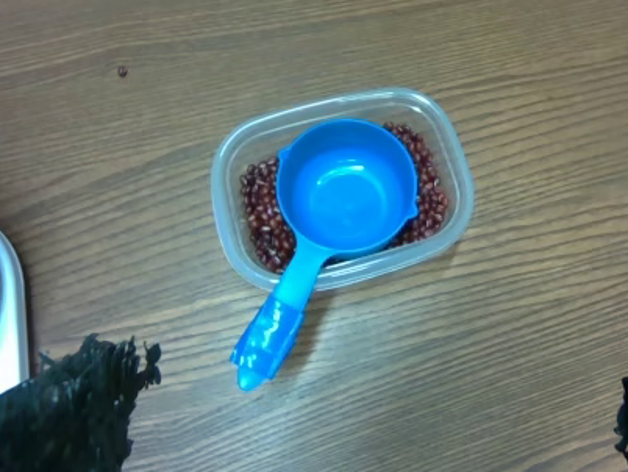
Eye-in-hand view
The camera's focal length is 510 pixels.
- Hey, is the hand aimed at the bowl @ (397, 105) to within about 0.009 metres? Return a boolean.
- False
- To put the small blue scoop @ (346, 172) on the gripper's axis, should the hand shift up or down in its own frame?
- The gripper should go down.
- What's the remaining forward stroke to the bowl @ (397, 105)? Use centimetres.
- Close to 26 centimetres.
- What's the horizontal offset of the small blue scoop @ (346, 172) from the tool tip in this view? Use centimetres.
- Maybe 3 centimetres left.
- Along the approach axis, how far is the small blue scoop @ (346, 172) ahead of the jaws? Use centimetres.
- Still 26 centimetres.
